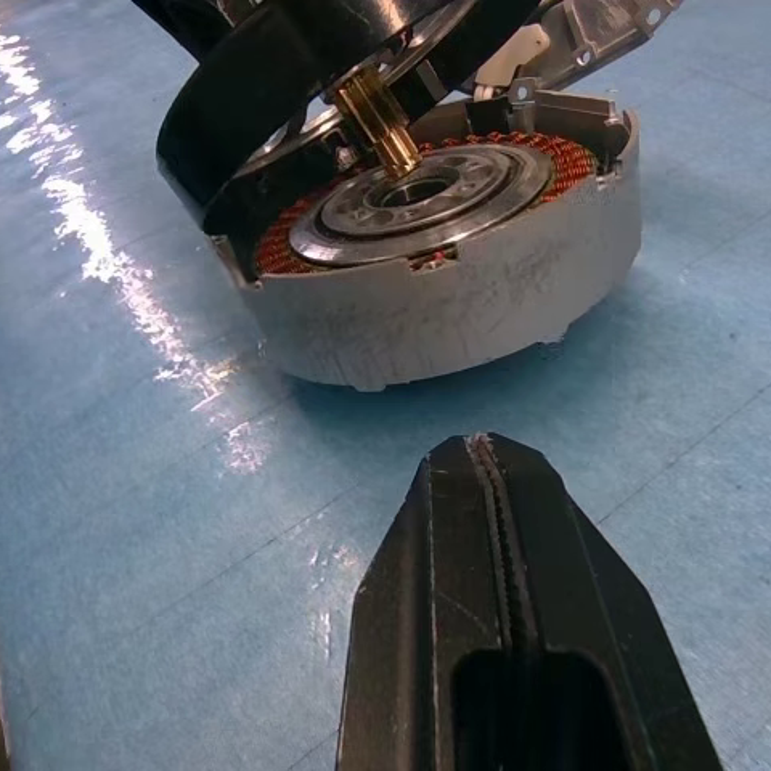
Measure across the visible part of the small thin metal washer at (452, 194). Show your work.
True size: about 6.1 cm
Edge pixels: (291, 245), (551, 164)
Apparent size = sqrt((551 - 291)^2 + (245 - 164)^2) = 272 px
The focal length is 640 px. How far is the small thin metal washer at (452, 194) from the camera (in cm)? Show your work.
Distance from the camera = focal length * true size / apparent size = 640 * 6.1 / 272 = 14.4 cm
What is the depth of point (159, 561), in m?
0.130
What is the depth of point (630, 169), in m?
0.135
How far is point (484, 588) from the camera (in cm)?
6.6
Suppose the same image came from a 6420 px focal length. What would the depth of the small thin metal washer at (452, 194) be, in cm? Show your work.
Distance from the camera = focal length * true size / apparent size = 6420 * 6.1 / 272 = 144.0 cm
